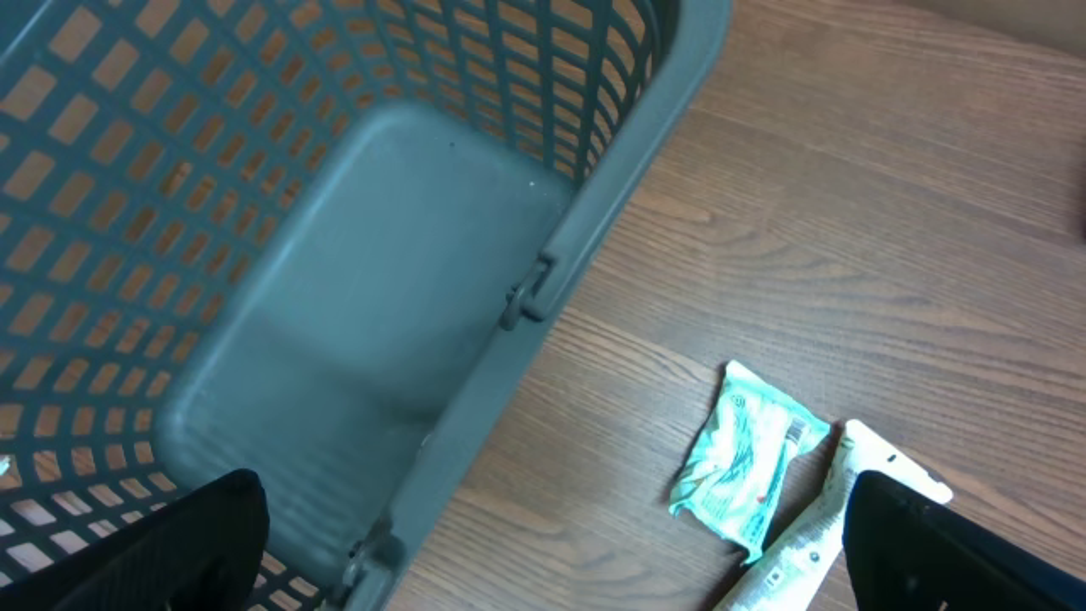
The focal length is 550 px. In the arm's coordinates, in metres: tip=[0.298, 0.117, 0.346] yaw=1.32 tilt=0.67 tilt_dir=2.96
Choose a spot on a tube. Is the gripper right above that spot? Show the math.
Tube: at (783, 579)
Going straight down, the gripper lands at: (567, 444)
Offset right in the image ≈ 0.147 m
Offset up in the image ≈ -0.088 m
Image right, in the arm's axes = (cos(yaw), sin(yaw)) = (cos(1.32), sin(1.32)) = (0.248, 0.969)
Image up, in the arm's axes = (-sin(yaw), cos(yaw)) = (-0.969, 0.248)
Move = offset right · image right + offset up · image up = 0.147 · (0.248, 0.969) + (-0.088) · (-0.969, 0.248) = (0.122, 0.121) m
Goal = tip + move = (0.298, 0.117) + (0.122, 0.121) = (0.420, 0.238) m
Length of the move = √(0.122² + 0.121²) = 0.172 m
Lined up (within 0.02 m)? 0.172 ≥ 0.02, so no
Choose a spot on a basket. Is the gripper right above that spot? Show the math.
Basket: at (318, 180)
Going straight down, the gripper lands at: (567, 444)
Offset right in the image ≈ -0.210 m
Offset up in the image ≈ 0.217 m
Image right, in the arm's axes = (cos(yaw), sin(yaw)) = (cos(1.32), sin(1.32)) = (0.248, 0.969)
Image up, in the arm's axes = (-sin(yaw), cos(yaw)) = (-0.969, 0.248)
Move = offset right · image right + offset up · image up = -0.210 · (0.248, 0.969) + 0.217 · (-0.969, 0.248) = (-0.262, -0.150) m
Goal = tip + move = (0.298, 0.117) + (-0.262, -0.150) = (0.036, -0.033) m
Length of the move = √((-0.262)² + (-0.150)²) = 0.302 m
Lined up (within 0.02 m)? 0.302 ≥ 0.02, so no
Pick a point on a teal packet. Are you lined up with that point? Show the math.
Teal packet: at (759, 430)
Going straight down, the gripper lands at: (567, 444)
Offset right in the image ≈ 0.142 m
Offset up in the image ≈ 0.011 m
Image right, in the arm's axes = (cos(yaw), sin(yaw)) = (cos(1.32), sin(1.32)) = (0.248, 0.969)
Image up, in the arm's axes = (-sin(yaw), cos(yaw)) = (-0.969, 0.248)
Move = offset right · image right + offset up · image up = 0.142 · (0.248, 0.969) + 0.011 · (-0.969, 0.248) = (0.025, 0.140) m
Goal = tip + move = (0.298, 0.117) + (0.025, 0.140) = (0.323, 0.257) m
Length of the move = √(0.025² + 0.140²) = 0.142 m
Lined up (within 0.02 m)? 0.142 ≥ 0.02, so no
